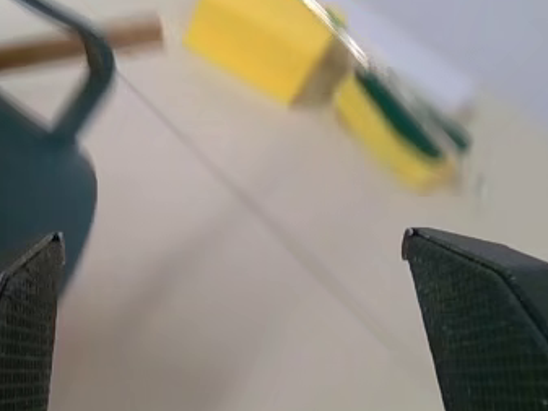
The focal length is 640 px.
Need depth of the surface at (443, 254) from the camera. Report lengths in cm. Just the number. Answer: 9.6
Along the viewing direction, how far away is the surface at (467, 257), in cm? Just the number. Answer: 8.9
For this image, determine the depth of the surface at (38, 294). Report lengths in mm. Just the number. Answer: 85
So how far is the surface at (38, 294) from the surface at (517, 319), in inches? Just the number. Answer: 2.4
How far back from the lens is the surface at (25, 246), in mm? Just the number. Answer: 90
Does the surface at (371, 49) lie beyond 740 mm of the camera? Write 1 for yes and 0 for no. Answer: 0
